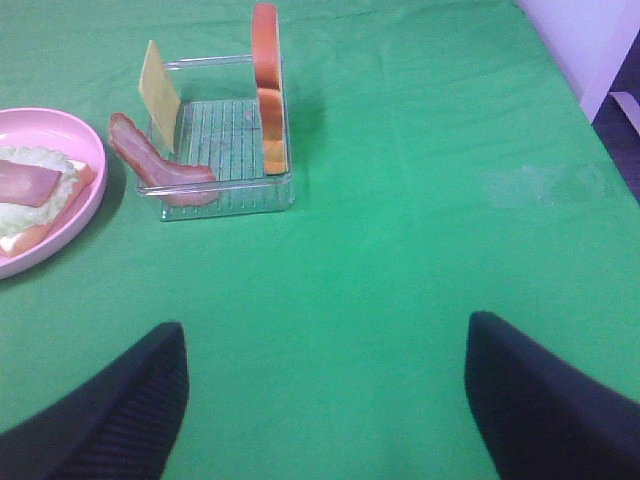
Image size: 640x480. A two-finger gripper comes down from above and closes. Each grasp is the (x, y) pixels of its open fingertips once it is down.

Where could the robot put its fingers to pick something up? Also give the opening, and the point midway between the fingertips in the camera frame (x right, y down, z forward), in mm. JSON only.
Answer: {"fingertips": [[200, 222], [202, 162]], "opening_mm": 77, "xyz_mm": [-111, -29, 466]}

